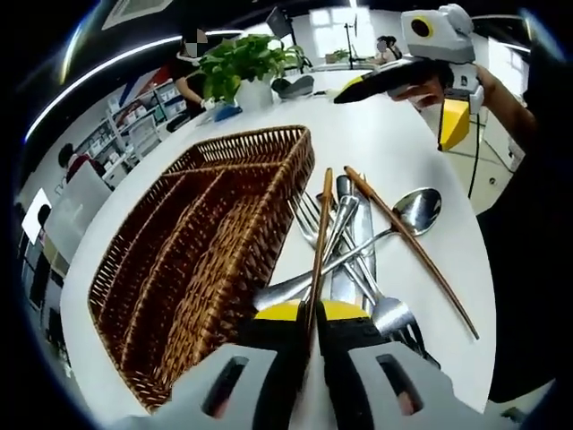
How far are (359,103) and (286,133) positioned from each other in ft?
1.09

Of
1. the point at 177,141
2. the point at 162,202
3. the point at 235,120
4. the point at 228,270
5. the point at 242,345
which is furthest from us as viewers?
the point at 177,141

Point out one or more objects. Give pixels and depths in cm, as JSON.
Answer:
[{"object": "potted plant", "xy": [243, 67], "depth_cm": 42.3}, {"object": "knife", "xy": [359, 238], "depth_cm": 16.6}, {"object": "spoon", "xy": [421, 208], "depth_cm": 15.5}, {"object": "brown wicker basket", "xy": [197, 242], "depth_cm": 17.6}]

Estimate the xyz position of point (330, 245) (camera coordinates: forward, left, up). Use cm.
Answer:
(16.0, -2.3, -2.1)

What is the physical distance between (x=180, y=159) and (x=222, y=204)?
0.610 feet

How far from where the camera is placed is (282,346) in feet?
0.21

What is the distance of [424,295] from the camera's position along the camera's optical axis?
0.12 m

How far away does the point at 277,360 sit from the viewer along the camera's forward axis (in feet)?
0.18

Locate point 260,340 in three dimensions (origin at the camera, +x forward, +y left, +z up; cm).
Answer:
(6.5, 1.8, -5.0)

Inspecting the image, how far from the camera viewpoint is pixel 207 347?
0.268 ft

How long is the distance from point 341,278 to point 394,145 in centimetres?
23.5

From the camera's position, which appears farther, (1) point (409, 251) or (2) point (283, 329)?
(1) point (409, 251)

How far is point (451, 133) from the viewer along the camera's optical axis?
0.09 m

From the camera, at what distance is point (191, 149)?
30.5 cm

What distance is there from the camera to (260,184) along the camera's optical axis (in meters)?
0.21

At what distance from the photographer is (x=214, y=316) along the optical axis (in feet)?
0.30

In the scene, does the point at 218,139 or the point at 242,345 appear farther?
the point at 218,139

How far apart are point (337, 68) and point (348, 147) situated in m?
3.38
